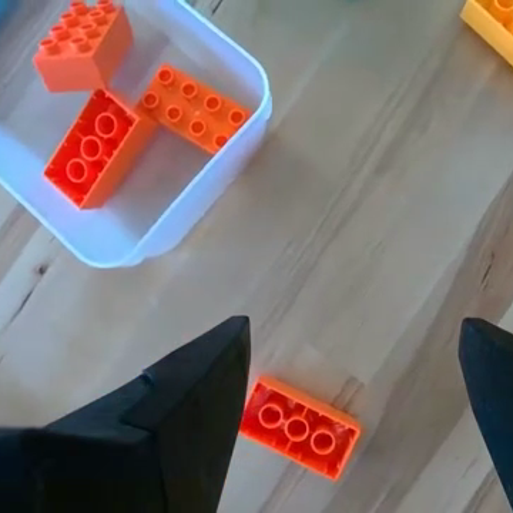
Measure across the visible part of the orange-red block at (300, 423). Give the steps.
True size ≈ 3.4 cm
Endpoints: (285, 455), (312, 400)
Size in the image = √((312 − 285)² + (455 − 400)²) = 61 px
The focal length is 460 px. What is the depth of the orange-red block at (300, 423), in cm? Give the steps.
Distance = focal length × true size / size in the image = 460 × 3.4 / 61 = 25.6 cm
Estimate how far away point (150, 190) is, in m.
0.284
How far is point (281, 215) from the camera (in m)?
0.282
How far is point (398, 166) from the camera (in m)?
0.281
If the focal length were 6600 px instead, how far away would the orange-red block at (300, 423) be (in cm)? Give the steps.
Distance = focal length × true size / size in the image = 6600 × 3.4 / 61 = 367.9 cm
